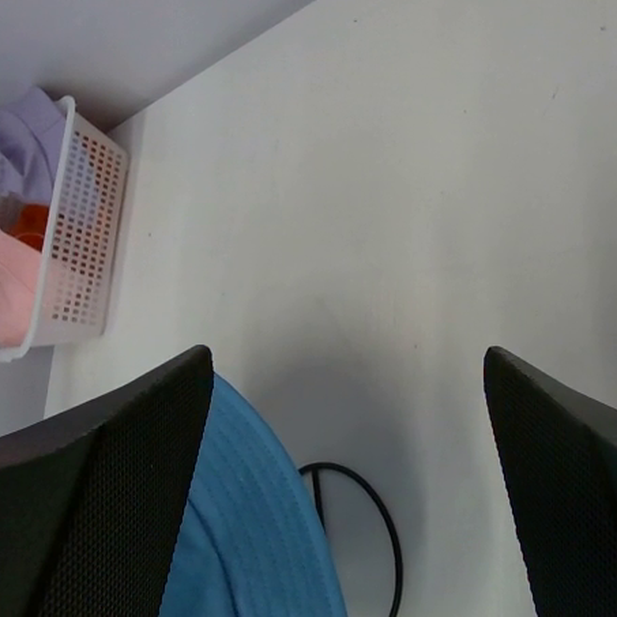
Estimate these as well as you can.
Is the fingertip distance to the blue hat at x=252, y=556 shorter than 6.3 cm? Reply YES or NO.
NO

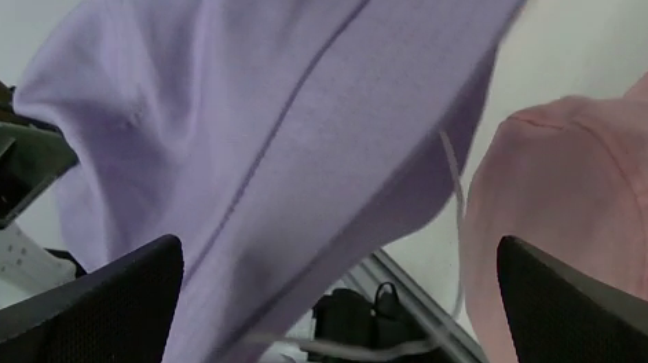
Is the fingertip distance to the pink hat at x=647, y=189 shorter than 5 cm? Reply YES or NO.
NO

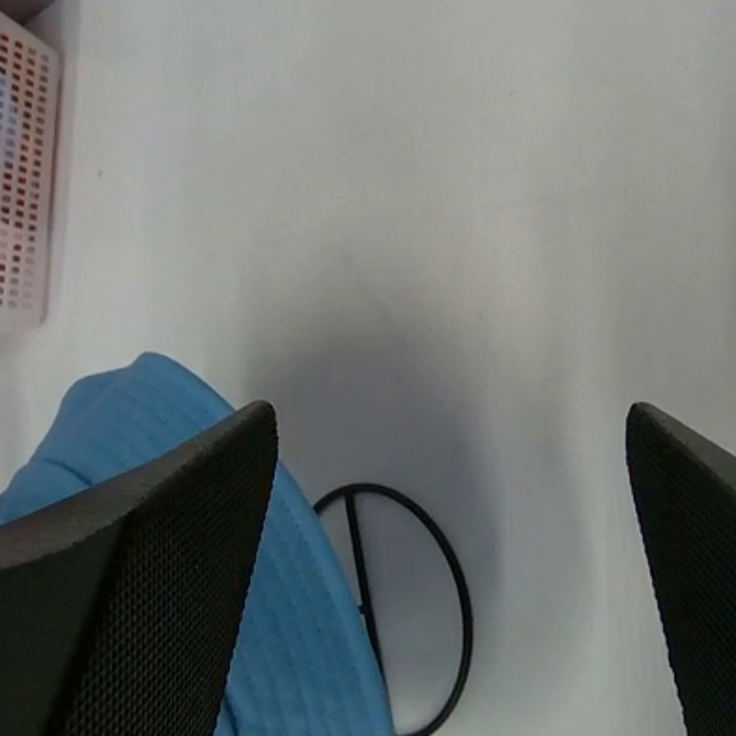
Is the fingertip distance to the blue hat at x=307, y=701 shorter than 30 cm? Reply YES or NO.
YES

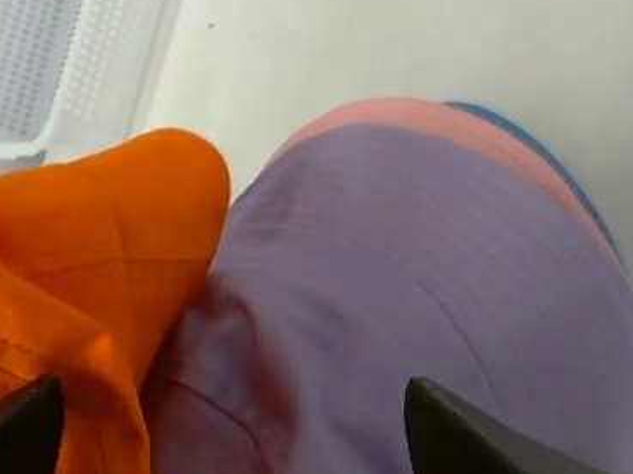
Is the fingertip distance to the lavender-purple hat at x=388, y=257 shorter than 5 cm? Reply YES or NO.
NO

